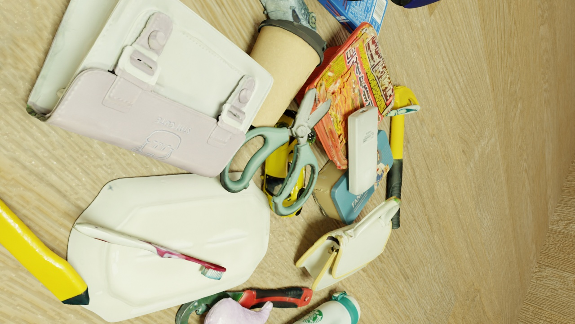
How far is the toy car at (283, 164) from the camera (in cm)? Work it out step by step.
Edges: (292, 110), (272, 210)
Actual size parallel to the image plane ≈ 14.2 cm
Size in pixels = √((292 - 272)² + (210 - 110)²) = 102 px
Focal length ≈ 410 px
Distance = focal length · actual size / size in pixels = 410 · 14.2 / 102 = 57.1 cm
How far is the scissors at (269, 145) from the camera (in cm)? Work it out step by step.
Edges: (309, 90), (246, 188)
Actual size parallel to the image plane ≈ 14.3 cm
Size in pixels = √((309 - 246)² + (188 - 90)²) = 117 px
Distance = focal length · actual size / size in pixels = 410 · 14.3 / 117 = 50.1 cm
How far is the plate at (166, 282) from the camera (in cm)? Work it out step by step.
Edges: (67, 261), (269, 206)
Actual size parallel to the image plane ≈ 24.7 cm
Size in pixels = √((269 - 67)² + (261 - 206)²) = 209 px
Distance = focal length · actual size / size in pixels = 410 · 24.7 / 209 = 48.5 cm
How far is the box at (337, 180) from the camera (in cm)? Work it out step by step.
Edges: (384, 130), (325, 215)
Actual size parallel to the image plane ≈ 17.9 cm
Size in pixels = √((384 - 325)² + (215 - 130)²) = 103 px
Distance = focal length · actual size / size in pixels = 410 · 17.9 / 103 = 71.3 cm
